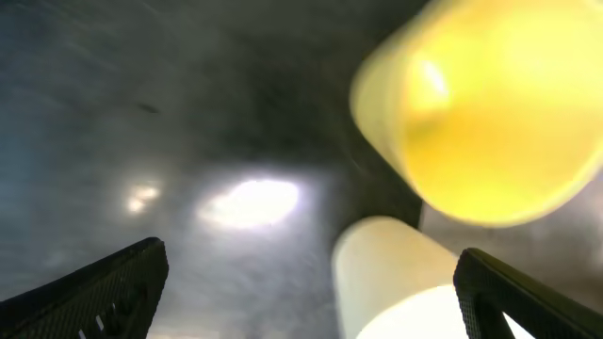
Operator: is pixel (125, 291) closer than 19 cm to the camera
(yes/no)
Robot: Yes.
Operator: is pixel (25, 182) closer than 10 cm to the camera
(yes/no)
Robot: No.
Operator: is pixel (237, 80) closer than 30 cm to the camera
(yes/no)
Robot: Yes.
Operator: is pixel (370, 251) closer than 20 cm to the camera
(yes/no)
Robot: Yes.
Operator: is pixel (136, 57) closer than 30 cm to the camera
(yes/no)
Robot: Yes.
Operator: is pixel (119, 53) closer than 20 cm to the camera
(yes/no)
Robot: Yes.
